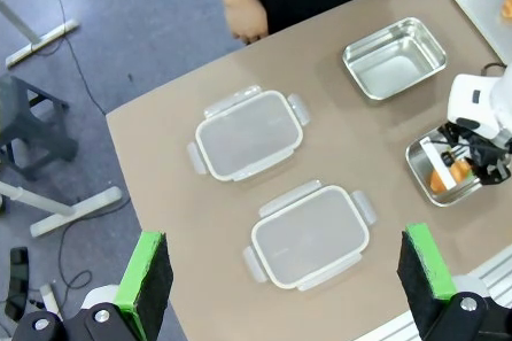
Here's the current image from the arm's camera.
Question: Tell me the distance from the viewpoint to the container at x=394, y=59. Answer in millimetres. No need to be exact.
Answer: 826

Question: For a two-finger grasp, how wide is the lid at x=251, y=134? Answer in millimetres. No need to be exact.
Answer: 191

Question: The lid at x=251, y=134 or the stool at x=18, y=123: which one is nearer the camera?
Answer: lid

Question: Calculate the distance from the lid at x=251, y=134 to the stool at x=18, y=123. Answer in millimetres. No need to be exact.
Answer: 1184

